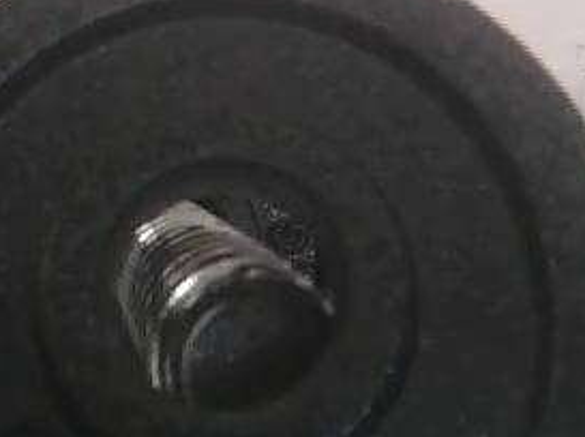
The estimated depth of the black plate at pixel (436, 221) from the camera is 103 mm.
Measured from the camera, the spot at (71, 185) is 98 mm away.
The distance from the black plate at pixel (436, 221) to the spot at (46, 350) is 38 mm.
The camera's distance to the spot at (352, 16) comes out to 101 mm.
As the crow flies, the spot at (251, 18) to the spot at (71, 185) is 24 mm.
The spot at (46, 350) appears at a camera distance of 97 mm.
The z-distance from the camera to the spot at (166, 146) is 100 mm.
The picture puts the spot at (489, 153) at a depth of 104 mm.
